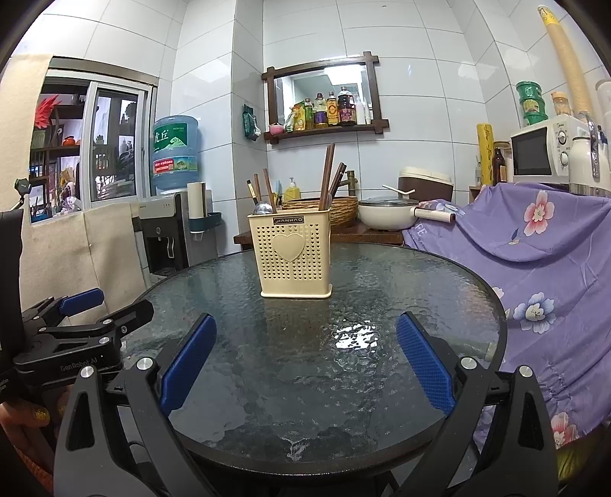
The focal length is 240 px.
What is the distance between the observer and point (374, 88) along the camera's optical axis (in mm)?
1138

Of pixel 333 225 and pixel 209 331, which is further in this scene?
pixel 333 225

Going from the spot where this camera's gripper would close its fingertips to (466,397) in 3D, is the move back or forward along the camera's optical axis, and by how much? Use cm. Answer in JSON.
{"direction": "back", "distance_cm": 8.1}

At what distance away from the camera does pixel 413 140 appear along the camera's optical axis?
46.66 inches

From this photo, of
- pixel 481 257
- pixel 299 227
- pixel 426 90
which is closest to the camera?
pixel 299 227

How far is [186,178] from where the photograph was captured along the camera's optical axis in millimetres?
1057

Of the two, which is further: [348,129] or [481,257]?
[348,129]

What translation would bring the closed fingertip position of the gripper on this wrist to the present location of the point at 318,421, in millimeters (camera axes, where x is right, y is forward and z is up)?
(11, 40, -120)

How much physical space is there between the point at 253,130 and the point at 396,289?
1147 millimetres

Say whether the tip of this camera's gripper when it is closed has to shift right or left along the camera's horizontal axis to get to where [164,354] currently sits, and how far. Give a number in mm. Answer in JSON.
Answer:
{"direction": "left", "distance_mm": 57}

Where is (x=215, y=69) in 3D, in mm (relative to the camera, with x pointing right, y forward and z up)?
(-523, 1004, 1031)

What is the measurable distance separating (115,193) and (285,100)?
1.198 m

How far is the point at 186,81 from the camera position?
107.5cm

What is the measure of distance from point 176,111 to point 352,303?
150.6cm

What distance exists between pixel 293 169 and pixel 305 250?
45.35 inches

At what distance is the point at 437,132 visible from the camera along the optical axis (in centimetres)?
112.5

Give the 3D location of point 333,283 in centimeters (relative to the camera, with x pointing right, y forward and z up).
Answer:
(6.1, 49.0, -7.7)

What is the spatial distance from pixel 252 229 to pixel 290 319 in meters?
0.166

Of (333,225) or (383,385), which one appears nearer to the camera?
(383,385)

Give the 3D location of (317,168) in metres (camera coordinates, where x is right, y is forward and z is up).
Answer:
(0.078, 1.395, 0.480)

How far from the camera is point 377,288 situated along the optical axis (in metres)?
0.442

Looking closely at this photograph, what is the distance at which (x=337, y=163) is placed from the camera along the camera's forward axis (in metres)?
1.352

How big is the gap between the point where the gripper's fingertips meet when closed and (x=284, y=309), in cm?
27.3

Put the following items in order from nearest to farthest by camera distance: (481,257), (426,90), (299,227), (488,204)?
1. (299,227)
2. (481,257)
3. (488,204)
4. (426,90)

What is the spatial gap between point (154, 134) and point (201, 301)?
102.8cm

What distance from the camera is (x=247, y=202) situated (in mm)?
1262

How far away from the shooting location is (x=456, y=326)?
277 millimetres
